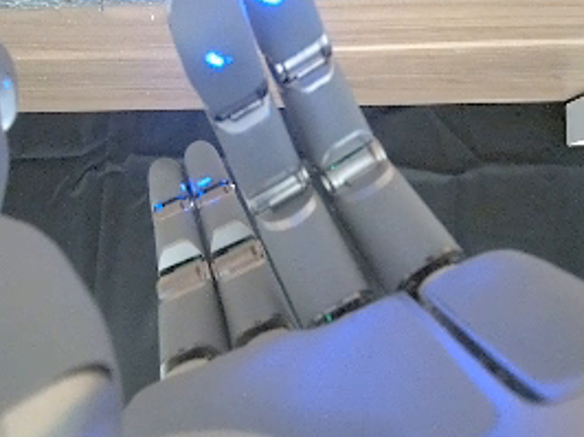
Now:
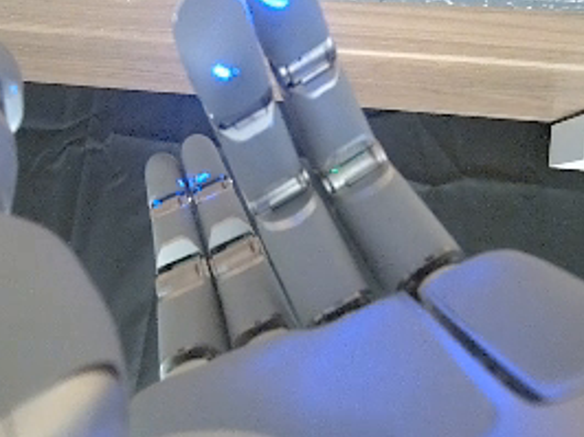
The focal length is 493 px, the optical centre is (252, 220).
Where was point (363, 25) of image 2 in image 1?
[381, 18]
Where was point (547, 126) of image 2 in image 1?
[563, 105]
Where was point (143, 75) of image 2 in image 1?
[159, 94]
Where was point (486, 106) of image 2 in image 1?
[500, 91]
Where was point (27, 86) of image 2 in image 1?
[42, 117]
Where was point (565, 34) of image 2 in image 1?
out of view
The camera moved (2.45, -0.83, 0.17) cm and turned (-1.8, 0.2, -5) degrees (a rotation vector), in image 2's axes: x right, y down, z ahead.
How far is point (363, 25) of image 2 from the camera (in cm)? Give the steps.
Match in image 1: (381, 18)
Lens distortion: small, but non-square pixels can throw off triangulation
Depth by eye ≈ 32.7 cm
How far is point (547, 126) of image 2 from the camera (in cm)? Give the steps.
Match in image 1: (563, 105)
Lens distortion: small, but non-square pixels can throw off triangulation
Depth by eye ≈ 52.9 cm
